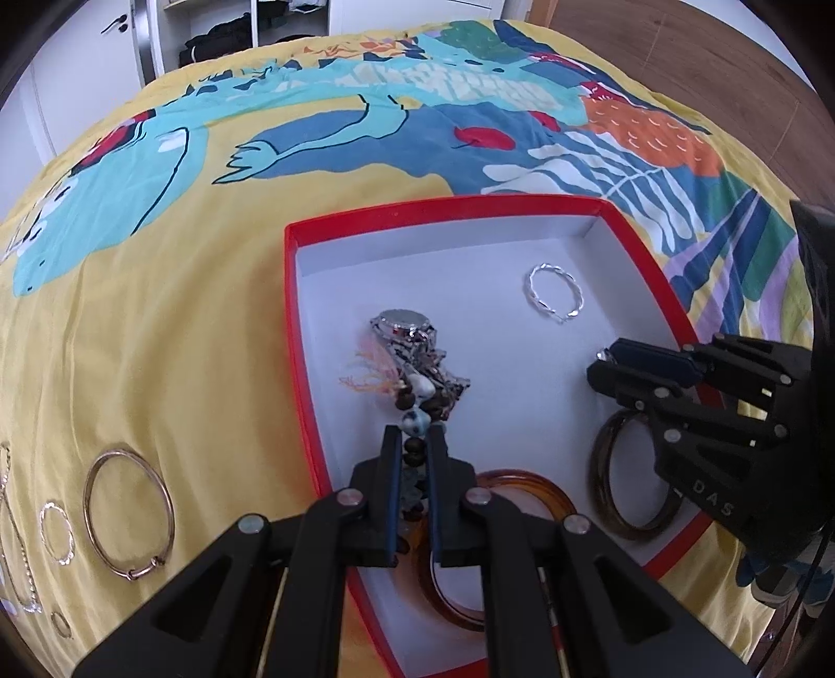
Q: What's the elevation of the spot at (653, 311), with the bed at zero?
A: 1.7 cm.
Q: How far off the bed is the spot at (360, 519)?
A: 4.5 cm.
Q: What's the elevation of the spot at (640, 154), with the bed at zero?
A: 1.5 cm.
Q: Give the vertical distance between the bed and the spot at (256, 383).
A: 0.0 cm.
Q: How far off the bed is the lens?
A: 13.2 cm.
